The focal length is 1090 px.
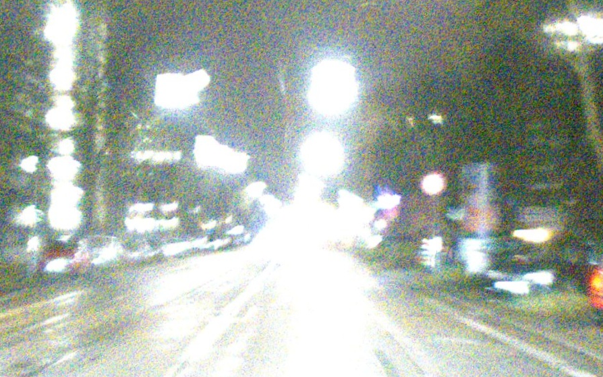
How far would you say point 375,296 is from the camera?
36.8 metres

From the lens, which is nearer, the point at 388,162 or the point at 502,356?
the point at 502,356

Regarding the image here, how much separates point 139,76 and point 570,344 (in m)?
34.1

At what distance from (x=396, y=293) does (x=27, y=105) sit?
1335 cm

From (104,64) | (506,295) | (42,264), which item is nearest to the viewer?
(506,295)

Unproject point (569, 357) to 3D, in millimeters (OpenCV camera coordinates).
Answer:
(3589, 2158, 14449)

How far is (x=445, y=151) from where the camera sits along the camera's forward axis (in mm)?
36706

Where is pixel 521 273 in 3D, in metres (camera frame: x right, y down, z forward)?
(4.95, 1.83, 24.43)

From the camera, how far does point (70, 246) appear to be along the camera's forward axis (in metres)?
41.6

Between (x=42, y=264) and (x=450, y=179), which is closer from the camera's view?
(x=450, y=179)

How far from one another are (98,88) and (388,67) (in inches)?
634

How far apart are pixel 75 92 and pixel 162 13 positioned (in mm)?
5153

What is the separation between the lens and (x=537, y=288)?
24313 mm

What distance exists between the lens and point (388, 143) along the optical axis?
36.8 metres

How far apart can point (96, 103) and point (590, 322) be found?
32.2 m

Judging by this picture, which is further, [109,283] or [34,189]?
[109,283]

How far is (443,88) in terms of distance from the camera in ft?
120

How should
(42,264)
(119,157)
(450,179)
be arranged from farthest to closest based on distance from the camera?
1. (119,157)
2. (42,264)
3. (450,179)

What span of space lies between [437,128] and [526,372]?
24619mm

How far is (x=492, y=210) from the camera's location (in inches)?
1541

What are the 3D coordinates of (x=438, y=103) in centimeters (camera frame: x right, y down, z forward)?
(460, -271, 3666)

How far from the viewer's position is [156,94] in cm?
4675

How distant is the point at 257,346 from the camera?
15.2 meters
